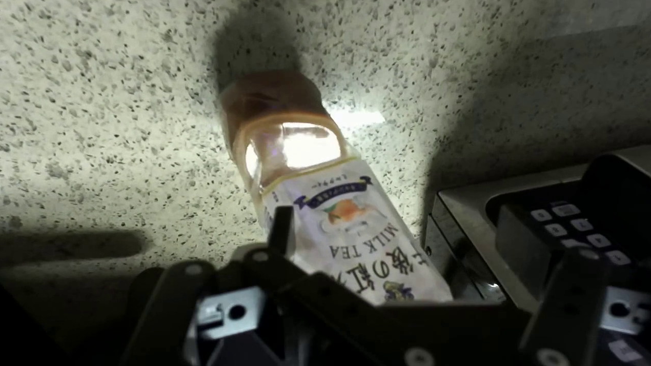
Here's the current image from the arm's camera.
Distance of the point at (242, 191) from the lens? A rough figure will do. Around 12 in
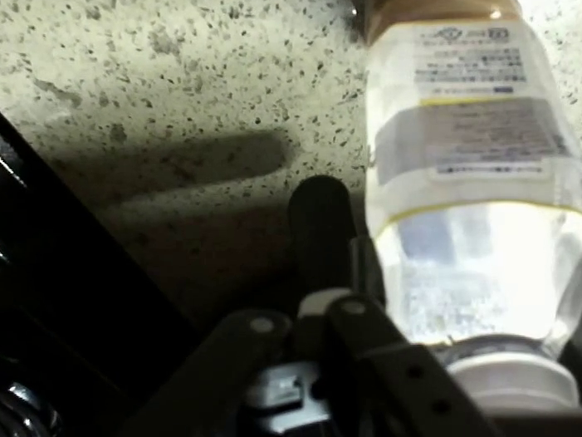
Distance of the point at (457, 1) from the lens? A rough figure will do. Around 8 in
